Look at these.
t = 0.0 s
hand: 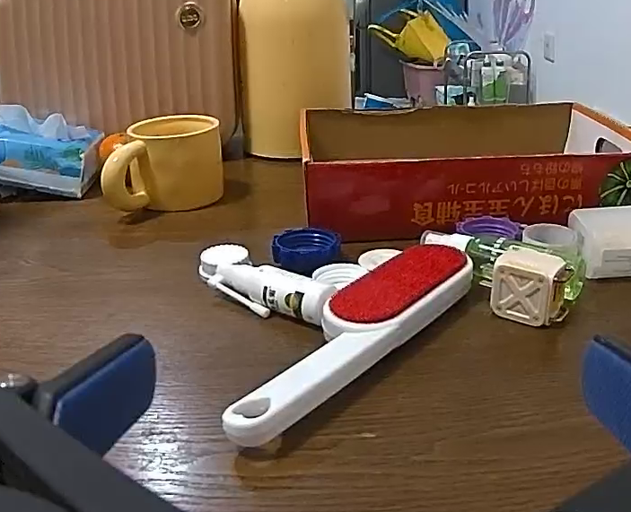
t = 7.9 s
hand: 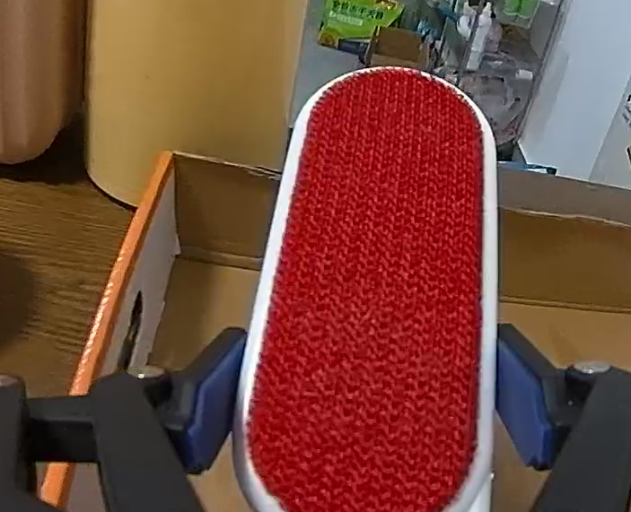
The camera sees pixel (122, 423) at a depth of 9.0 centimeters.
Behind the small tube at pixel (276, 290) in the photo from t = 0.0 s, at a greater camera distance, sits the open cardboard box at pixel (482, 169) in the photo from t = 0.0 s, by 9.6 centimeters.
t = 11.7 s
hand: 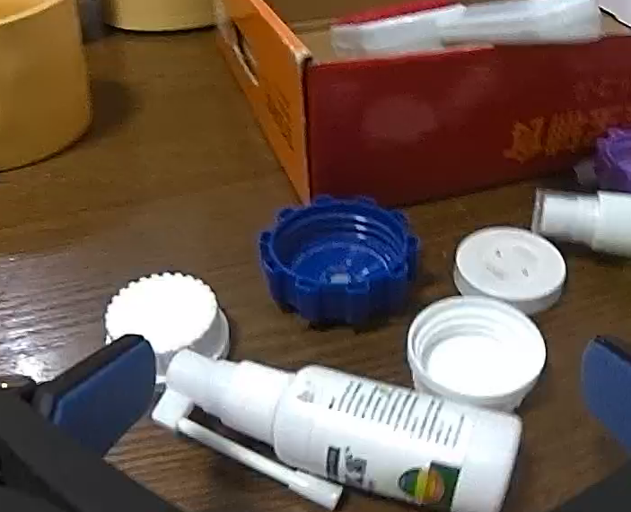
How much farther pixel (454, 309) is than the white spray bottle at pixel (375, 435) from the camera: 4.9 centimeters.
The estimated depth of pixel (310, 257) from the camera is 24.5 centimeters.
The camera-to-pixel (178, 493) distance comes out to 17.7 centimeters.
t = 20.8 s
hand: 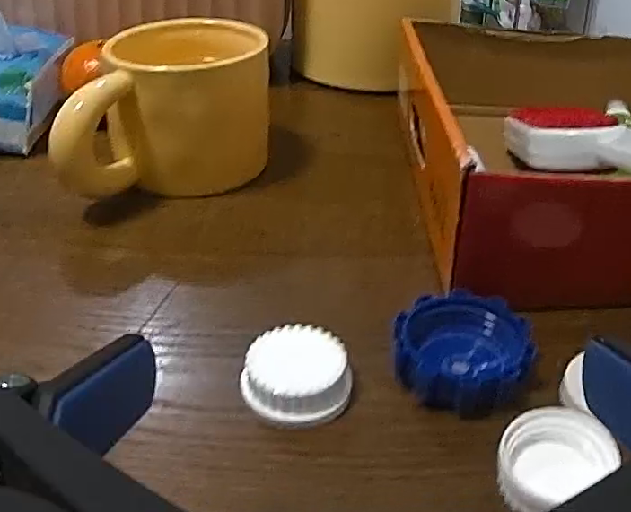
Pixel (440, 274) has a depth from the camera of 30.7 centimeters.
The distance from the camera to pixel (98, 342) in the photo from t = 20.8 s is 27.4 centimeters.
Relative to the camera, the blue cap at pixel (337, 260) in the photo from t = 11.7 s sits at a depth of 24.4 centimeters.
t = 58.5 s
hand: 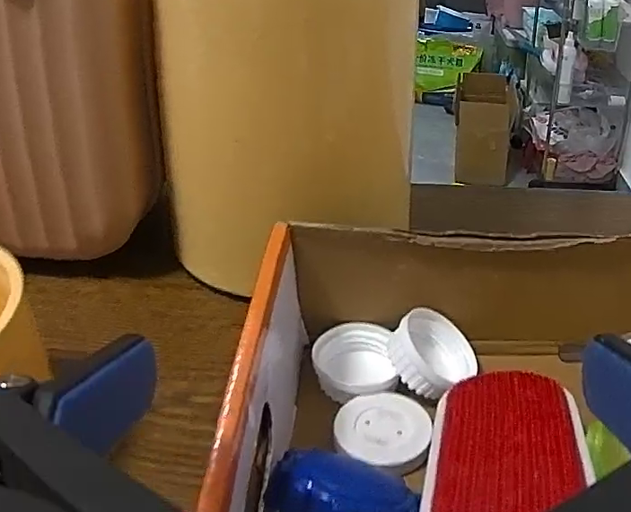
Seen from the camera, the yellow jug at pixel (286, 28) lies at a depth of 28.9 centimeters.
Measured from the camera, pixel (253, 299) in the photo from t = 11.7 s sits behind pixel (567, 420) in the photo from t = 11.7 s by 5.1 centimeters.
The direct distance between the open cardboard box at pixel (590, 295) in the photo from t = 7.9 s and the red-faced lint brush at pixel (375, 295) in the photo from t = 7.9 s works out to 30.9 centimeters.
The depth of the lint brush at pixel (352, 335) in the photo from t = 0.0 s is 39.2 centimeters.
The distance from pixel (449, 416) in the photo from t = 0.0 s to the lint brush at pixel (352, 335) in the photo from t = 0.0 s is 7.6 centimeters.
